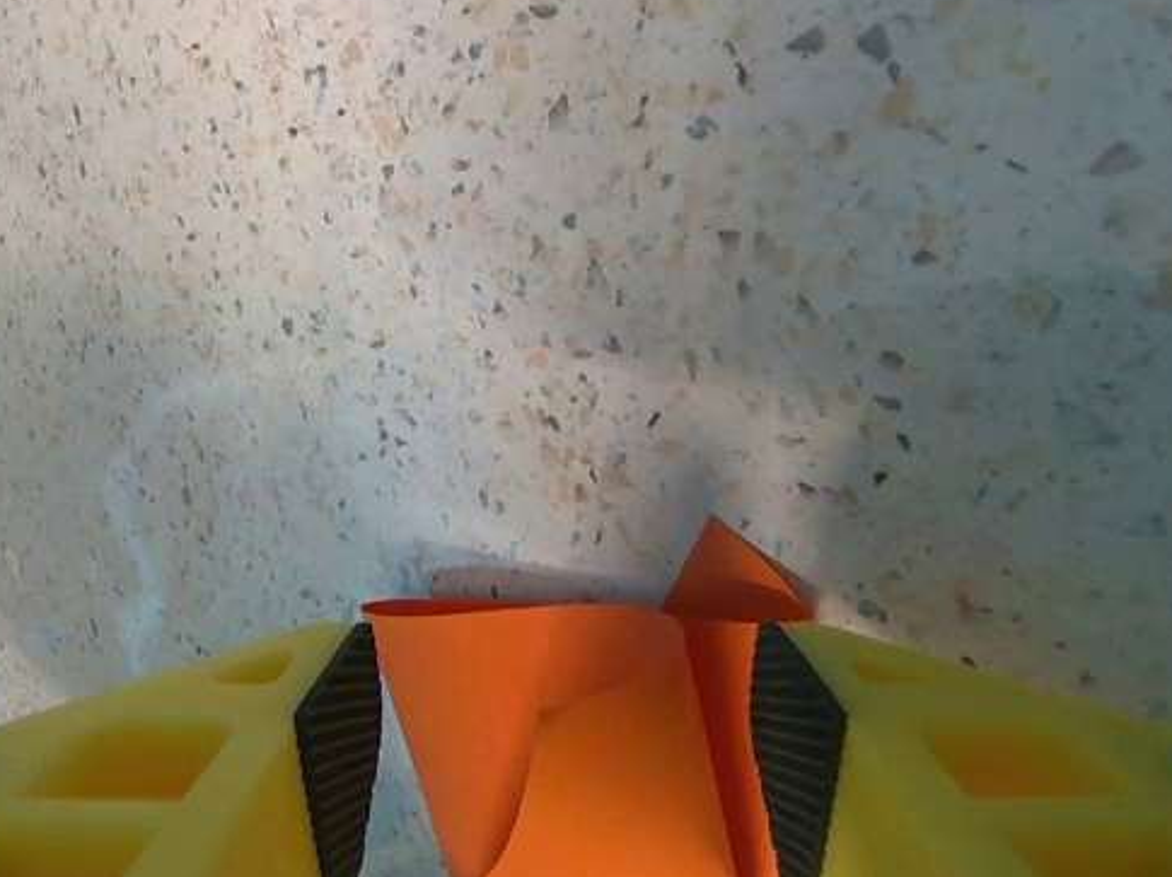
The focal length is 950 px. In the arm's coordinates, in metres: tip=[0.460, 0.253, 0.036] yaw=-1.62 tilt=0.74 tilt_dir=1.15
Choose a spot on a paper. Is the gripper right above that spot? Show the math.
Paper: pixel (578, 733)
Spot straight below the gripper: (705, 575)
Error right in the picture ≈ -0.008 m
Error up in the picture ≈ -0.017 m
Picture right, in the arm's axes = (cos(yaw), sin(yaw)) = (cos(-1.62), sin(-1.62)) = (-0.049, -0.999)
Picture up, in the arm's axes = (-sin(yaw), cos(yaw)) = (0.999, -0.049)
Move = error right * picture right + error up * picture up = -0.008 * (-0.049, -0.999) + (-0.017) * (0.999, -0.049) = (-0.017, 0.009) m
Target = tip + move = (0.460, 0.253) + (-0.017, 0.009) = (0.443, 0.262) m
Distance to move = sqrt((-0.017)^2 + 0.009^2) = 0.019 m
Lined up (within 0.02 m)? 0.019 < 0.02, so yes
